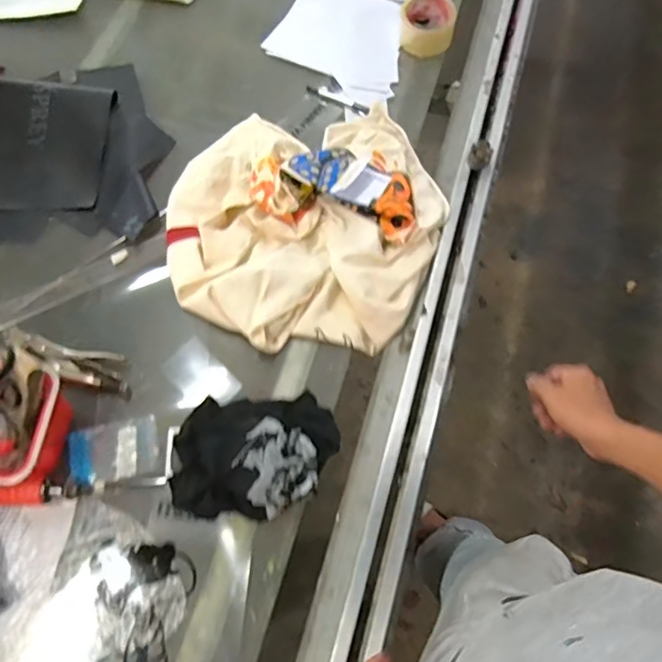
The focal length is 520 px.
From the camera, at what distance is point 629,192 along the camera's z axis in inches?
62.33

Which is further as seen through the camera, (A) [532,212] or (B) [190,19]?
(A) [532,212]

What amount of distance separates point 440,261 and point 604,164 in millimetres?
1186

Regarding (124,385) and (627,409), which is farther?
(627,409)

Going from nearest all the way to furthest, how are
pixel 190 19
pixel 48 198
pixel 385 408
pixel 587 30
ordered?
pixel 385 408
pixel 48 198
pixel 190 19
pixel 587 30

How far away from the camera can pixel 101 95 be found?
0.83 meters

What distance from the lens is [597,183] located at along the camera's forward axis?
159.3cm

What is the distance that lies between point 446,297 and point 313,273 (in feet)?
0.61

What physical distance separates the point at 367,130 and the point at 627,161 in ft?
3.88

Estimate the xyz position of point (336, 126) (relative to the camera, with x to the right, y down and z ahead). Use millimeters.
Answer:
(9, -319, 812)

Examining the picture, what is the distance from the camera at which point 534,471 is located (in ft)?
4.44

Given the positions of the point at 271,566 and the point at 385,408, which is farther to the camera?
the point at 385,408

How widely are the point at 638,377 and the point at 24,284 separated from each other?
1.45m

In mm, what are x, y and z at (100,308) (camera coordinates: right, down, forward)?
(-325, -31, 733)

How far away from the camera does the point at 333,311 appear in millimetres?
714

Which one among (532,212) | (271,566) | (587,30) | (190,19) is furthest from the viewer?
(587,30)

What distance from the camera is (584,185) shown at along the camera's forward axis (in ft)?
5.24

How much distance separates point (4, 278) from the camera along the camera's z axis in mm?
749

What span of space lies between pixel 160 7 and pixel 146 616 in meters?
0.98

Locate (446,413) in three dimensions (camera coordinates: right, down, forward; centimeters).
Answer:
(31.7, 22.7, 142.9)

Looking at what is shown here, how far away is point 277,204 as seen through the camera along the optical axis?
2.413 feet

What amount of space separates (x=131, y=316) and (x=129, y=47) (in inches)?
20.28

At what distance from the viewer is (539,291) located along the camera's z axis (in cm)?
151.5
